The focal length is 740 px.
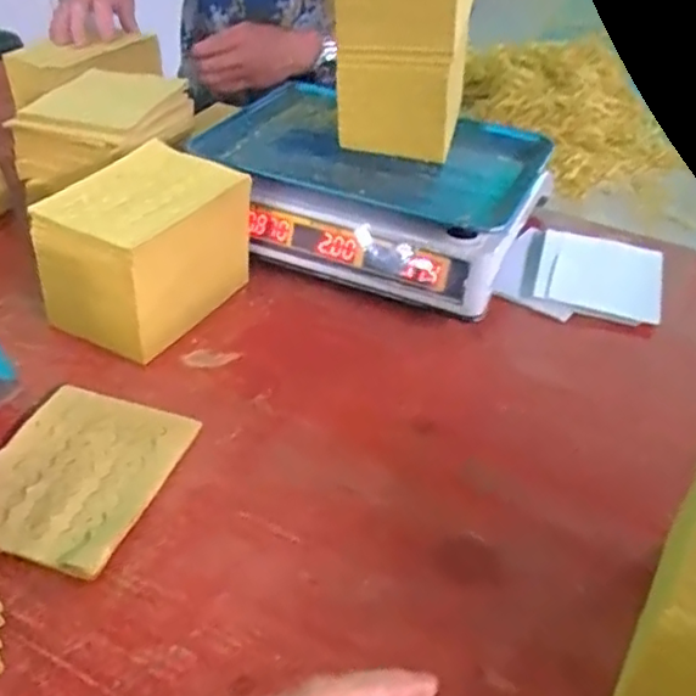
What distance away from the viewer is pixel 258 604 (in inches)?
18.55

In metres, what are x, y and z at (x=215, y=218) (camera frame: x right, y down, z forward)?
(-0.118, -0.116, 0.657)

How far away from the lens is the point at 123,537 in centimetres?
49.3

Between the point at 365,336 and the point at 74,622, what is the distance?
347mm

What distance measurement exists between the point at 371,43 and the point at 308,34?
47.0cm

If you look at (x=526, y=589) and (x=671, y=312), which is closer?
(x=526, y=589)

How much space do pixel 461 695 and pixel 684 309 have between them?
1.678 feet

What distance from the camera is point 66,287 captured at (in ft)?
2.066

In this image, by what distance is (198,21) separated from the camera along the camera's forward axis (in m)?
1.184

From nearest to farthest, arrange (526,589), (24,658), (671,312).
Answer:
(24,658)
(526,589)
(671,312)

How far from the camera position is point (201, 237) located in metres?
0.646

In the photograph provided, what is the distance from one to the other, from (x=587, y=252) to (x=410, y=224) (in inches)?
9.39

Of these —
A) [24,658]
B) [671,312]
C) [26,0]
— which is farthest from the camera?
[26,0]

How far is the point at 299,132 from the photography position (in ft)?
2.667

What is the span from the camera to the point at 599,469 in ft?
1.949

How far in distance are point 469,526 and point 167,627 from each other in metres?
0.211

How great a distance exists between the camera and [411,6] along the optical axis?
65.6 centimetres

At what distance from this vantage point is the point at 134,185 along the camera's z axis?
0.661m

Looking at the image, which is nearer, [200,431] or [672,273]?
[200,431]

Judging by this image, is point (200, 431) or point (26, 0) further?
point (26, 0)

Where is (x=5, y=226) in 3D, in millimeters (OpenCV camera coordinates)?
(-377, -133, 810)

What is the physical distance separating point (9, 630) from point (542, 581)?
0.331m

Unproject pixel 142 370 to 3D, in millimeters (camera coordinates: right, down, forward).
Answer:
(-177, 19, 634)
